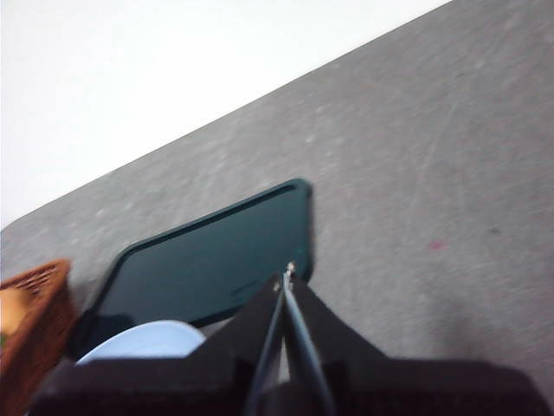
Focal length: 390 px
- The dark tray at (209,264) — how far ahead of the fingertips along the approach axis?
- 0.226 meters ahead.
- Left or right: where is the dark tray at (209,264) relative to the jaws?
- left
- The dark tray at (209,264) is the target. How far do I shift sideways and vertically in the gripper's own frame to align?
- It's 0.073 meters to the left and 0.116 meters down in the gripper's frame.
